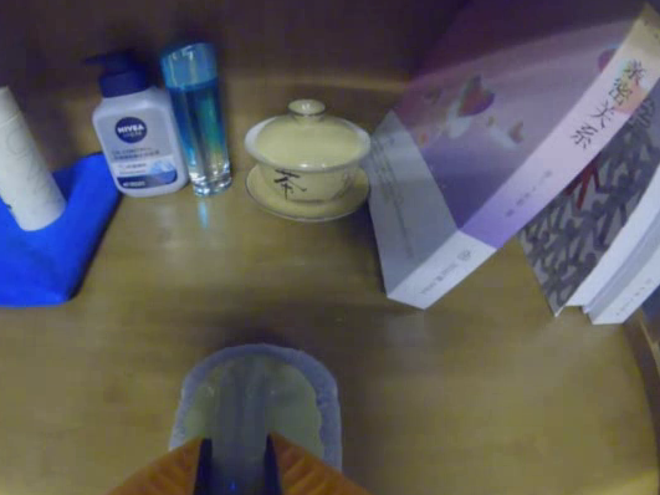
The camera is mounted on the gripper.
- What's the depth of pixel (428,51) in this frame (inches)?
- Roughly 10.0 in
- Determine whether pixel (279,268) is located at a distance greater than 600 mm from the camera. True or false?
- False
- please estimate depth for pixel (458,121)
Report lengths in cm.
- Roughly 20.4 cm
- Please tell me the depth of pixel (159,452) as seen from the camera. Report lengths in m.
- Roughly 0.150 m
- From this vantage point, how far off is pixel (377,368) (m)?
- Roughly 0.195 m
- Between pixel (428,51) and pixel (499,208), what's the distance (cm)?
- Roughly 16.2 cm
